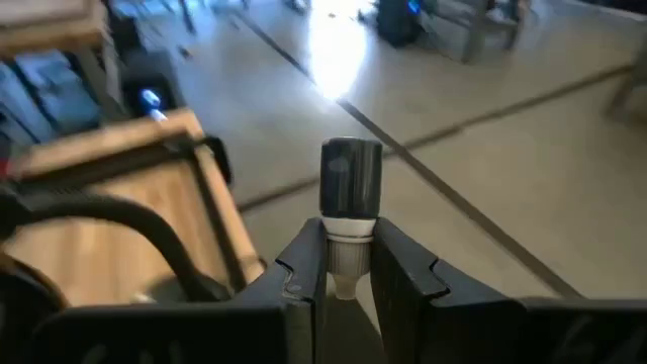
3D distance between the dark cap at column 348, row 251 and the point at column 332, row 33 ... 4.00 m.
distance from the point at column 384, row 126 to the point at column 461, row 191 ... 0.76 m.
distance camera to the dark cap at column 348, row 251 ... 0.10 m.
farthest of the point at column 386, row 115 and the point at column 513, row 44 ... The point at column 513, row 44.
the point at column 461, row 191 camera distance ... 1.85 m.
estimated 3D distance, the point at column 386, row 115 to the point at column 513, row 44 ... 1.94 m.
